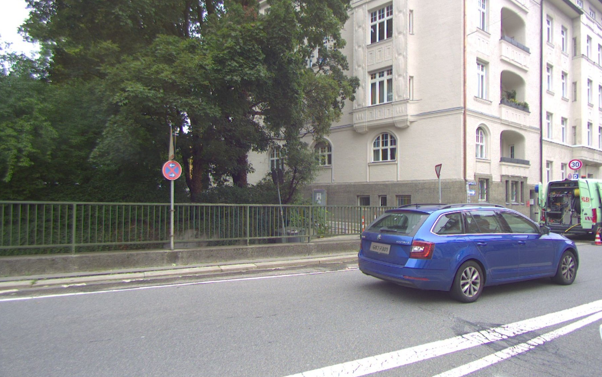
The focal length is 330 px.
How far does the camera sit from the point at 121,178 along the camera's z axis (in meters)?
12.3

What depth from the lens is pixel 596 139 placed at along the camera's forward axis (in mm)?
30521

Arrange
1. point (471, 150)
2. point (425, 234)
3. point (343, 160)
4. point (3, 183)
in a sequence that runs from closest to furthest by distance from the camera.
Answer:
point (425, 234), point (3, 183), point (471, 150), point (343, 160)

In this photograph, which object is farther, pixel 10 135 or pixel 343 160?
pixel 343 160

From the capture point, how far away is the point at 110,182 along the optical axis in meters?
12.2

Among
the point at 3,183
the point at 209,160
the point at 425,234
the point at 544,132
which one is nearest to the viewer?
the point at 425,234

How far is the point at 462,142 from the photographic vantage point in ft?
62.1

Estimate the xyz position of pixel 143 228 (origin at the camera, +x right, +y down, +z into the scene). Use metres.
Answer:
(-6.10, 1.50, 12.63)

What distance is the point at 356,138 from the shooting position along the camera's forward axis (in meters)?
22.9

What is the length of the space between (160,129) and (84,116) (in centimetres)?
260

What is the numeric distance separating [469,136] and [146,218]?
17879 millimetres

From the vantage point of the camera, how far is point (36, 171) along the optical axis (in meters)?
10.8

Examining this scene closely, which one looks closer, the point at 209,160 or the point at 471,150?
the point at 209,160

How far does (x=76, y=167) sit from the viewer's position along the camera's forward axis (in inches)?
528

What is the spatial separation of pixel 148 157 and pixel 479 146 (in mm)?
19134

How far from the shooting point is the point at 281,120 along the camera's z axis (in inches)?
442

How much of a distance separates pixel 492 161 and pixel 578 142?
505 inches

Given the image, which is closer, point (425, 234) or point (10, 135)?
point (425, 234)

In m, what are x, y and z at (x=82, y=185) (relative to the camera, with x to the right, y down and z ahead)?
(-8.21, -0.12, 12.28)

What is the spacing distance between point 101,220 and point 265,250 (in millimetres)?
7431

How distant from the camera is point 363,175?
22544 mm

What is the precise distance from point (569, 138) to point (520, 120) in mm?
9099

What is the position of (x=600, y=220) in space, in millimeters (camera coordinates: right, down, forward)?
(12583, 1285, 13884)
